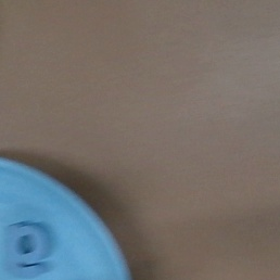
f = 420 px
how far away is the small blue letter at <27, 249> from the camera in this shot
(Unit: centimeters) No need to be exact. 26 centimeters.
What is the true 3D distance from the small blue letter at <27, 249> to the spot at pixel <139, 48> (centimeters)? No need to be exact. 14 centimeters.
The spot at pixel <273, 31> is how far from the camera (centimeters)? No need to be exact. 26 centimeters.
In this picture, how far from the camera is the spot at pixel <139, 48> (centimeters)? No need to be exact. 26 centimeters.
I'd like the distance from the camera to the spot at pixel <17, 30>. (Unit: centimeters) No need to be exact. 26 centimeters.
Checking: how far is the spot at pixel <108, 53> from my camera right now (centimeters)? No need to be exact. 26 centimeters.
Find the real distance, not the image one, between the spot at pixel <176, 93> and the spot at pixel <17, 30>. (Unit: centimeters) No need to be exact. 11 centimeters.
